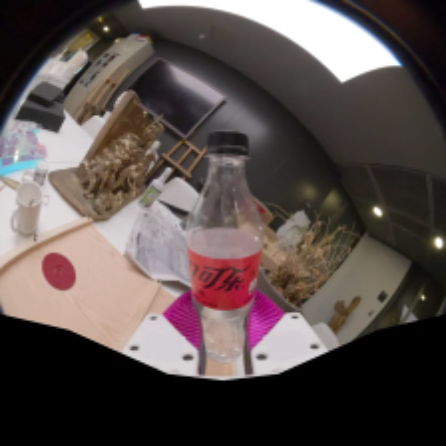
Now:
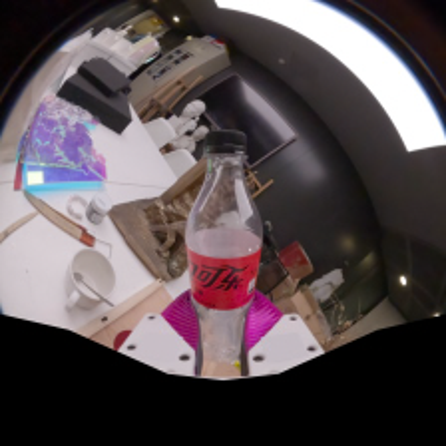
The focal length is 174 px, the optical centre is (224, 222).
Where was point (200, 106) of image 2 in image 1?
[128, 96]
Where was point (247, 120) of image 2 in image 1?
[175, 96]
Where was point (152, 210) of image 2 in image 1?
[80, 169]
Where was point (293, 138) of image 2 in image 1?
[222, 100]
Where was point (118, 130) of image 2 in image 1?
[55, 129]
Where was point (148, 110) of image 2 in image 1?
[84, 115]
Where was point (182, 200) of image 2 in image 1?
[101, 153]
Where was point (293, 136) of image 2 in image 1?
[222, 98]
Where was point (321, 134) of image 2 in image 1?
[251, 91]
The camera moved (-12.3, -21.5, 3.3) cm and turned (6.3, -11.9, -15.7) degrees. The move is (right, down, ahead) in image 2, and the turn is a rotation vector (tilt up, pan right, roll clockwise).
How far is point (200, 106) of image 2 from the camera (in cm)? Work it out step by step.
Same point in image 1: (128, 96)
Lens distortion: too large to triangulate
Depth ≈ 199.1 cm
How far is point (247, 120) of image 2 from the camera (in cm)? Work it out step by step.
Same point in image 1: (175, 96)
Lens distortion: too large to triangulate
Depth ≈ 214.3 cm
